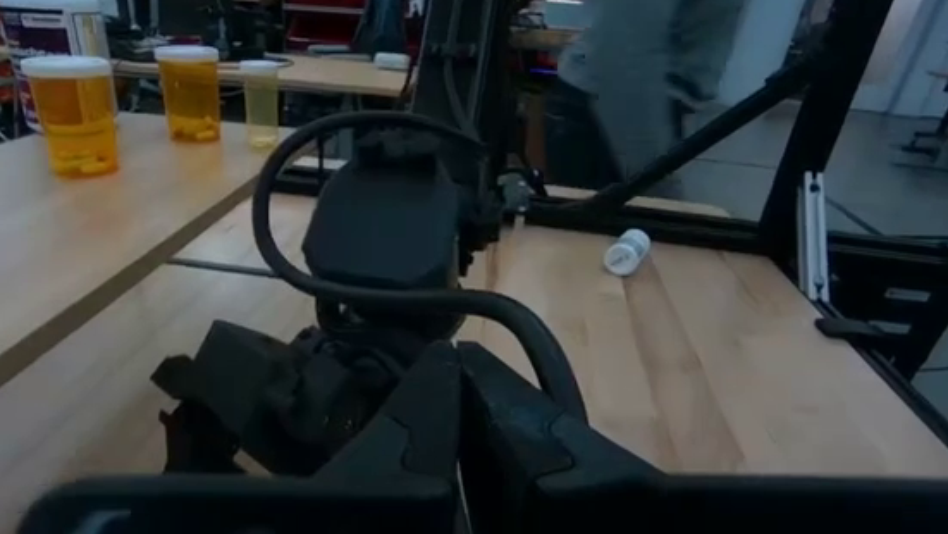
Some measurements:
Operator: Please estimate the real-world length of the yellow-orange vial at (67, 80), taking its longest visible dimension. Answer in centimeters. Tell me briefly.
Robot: Around 7.0 cm long.
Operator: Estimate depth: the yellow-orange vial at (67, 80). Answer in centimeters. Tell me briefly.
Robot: Around 31.5 cm.
